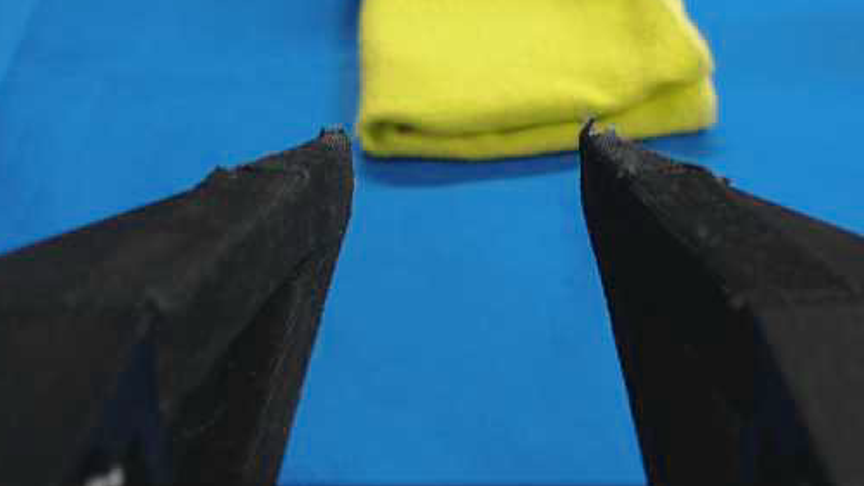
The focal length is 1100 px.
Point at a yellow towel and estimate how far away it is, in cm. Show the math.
Position in the image: (520, 38)
Endpoints: (359, 56), (684, 9)
Size in pixels = √((684 - 359)² + (56 - 9)²) = 328 px
Real size ≈ 14.0 cm
Depth = focal length · real size / size in pixels = 1100 · 14.0 / 328 = 47.0 cm
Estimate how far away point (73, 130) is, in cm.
48.7
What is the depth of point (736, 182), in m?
0.440
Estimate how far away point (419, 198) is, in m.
0.443
